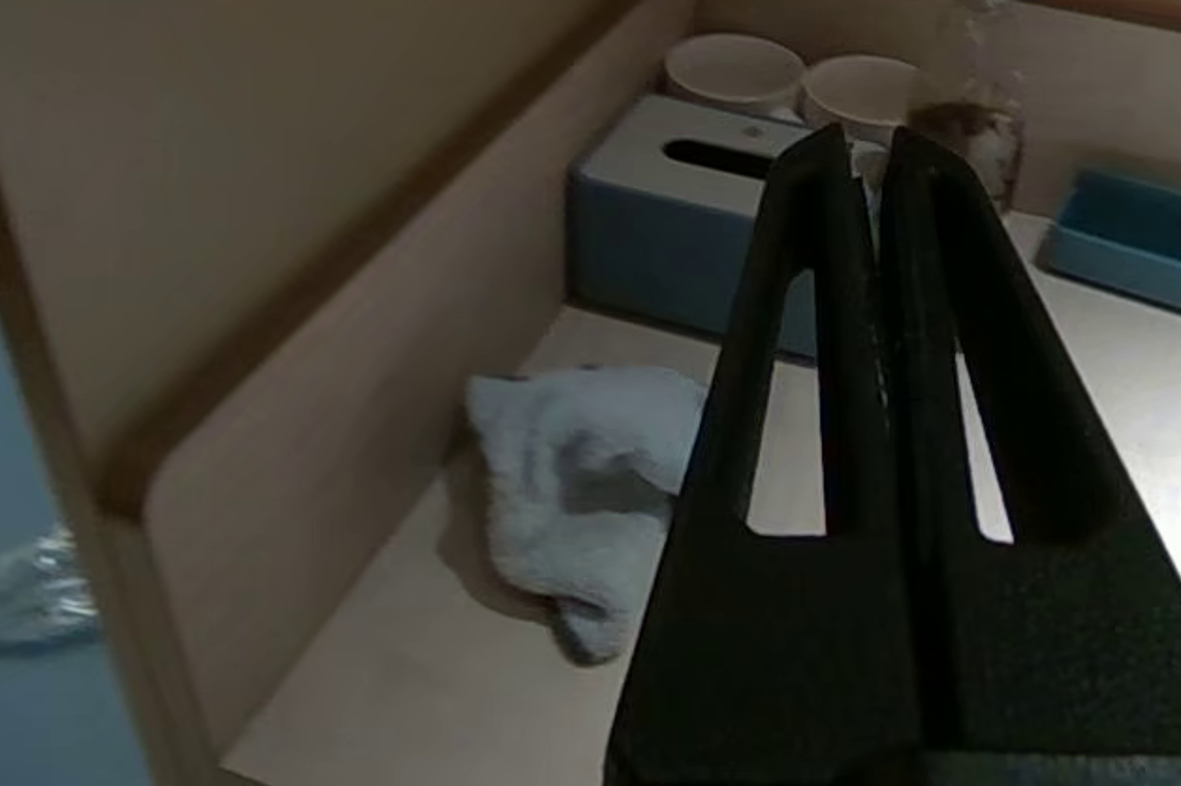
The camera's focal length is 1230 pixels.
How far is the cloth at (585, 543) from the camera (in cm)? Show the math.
Real span ≈ 12.5 cm
Endpoints: (585, 367), (585, 662)
Apparent span = 662 − 367 = 295 px
Depth = focal length × real span / apparent span = 1230 × 12.5 / 295 = 52.1 cm
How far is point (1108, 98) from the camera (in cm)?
76.9
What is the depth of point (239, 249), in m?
0.433
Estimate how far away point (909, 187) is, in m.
0.129
